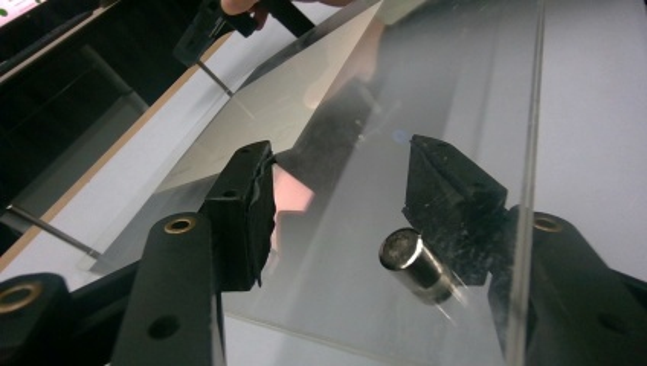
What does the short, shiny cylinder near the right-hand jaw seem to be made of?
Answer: Shiny metal
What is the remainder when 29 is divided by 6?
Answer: The remainder is 5, because 6 times 4 is 24.
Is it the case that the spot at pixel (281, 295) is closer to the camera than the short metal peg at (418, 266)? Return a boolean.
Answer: False
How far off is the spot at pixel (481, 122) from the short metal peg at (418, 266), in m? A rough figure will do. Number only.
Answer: 0.15
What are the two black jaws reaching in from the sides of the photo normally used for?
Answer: Gripping and picking up objects
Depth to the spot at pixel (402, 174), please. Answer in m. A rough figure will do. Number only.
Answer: 0.20
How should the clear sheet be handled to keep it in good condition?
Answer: Hold it by its edges so that it doesn't get scratched or smudged.
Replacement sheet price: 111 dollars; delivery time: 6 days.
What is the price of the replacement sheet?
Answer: The replacement sheet costs 111 dollars.
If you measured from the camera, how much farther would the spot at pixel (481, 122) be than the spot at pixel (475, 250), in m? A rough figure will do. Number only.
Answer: 0.12
